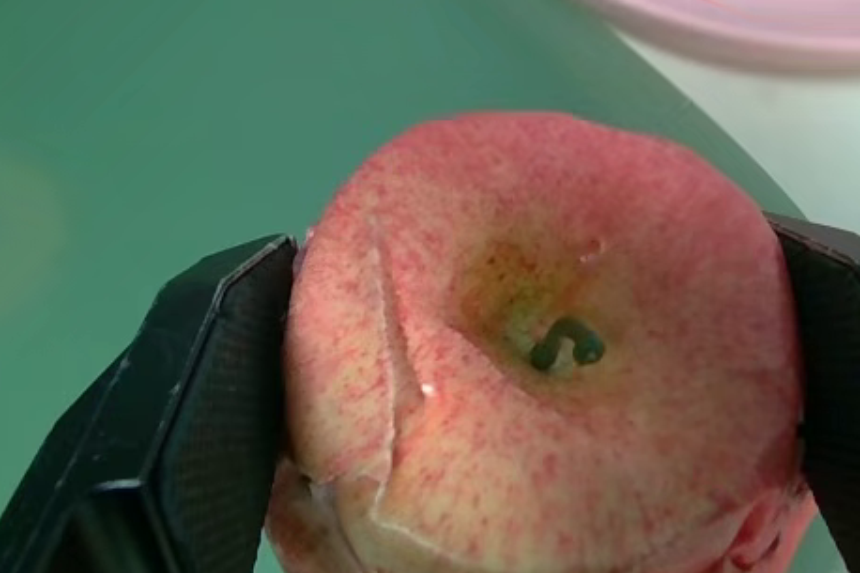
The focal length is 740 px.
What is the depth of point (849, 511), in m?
0.072
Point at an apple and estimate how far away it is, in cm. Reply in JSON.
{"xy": [537, 464], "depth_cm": 6.8}
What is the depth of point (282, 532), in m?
0.080
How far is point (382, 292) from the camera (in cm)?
7.7
